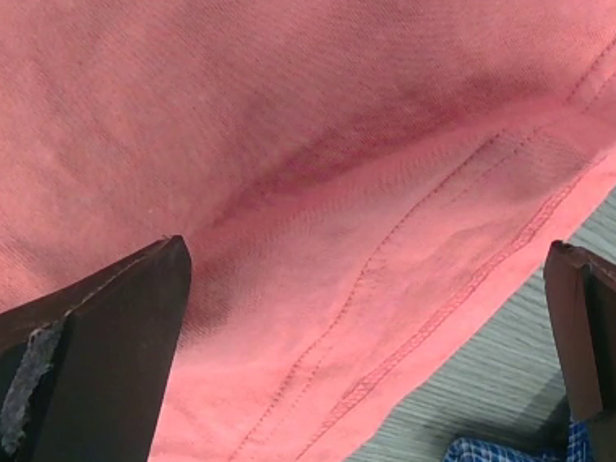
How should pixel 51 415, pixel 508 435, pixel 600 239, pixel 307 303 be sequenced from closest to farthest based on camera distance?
pixel 51 415
pixel 307 303
pixel 600 239
pixel 508 435

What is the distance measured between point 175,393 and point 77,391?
3.55 inches

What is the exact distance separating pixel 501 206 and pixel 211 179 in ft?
0.248

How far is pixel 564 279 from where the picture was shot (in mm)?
140

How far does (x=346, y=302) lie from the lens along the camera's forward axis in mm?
183

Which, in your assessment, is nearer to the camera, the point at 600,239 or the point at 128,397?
the point at 128,397

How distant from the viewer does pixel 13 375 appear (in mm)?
86

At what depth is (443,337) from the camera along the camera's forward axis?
0.669ft

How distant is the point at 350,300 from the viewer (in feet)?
0.600

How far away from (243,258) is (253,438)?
67 millimetres

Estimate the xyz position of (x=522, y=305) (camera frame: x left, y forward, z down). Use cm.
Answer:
(-7.2, 20.9, 2.5)

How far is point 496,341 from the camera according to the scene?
0.703 ft

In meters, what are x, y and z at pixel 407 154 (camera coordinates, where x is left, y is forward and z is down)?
(-0.025, 0.159, -0.019)

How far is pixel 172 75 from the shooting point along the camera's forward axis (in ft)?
0.471

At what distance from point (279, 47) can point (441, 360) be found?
0.386 ft

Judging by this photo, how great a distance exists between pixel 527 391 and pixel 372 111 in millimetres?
133

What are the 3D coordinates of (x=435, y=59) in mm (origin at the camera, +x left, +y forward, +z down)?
(-32, 155, -43)

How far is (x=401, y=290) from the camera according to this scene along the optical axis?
189 millimetres

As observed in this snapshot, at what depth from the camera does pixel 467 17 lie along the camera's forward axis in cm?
15.2

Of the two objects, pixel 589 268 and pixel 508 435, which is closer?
pixel 589 268

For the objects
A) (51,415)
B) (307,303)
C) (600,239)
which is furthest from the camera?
(600,239)

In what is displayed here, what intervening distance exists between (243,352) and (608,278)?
0.351ft

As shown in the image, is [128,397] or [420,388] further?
[420,388]
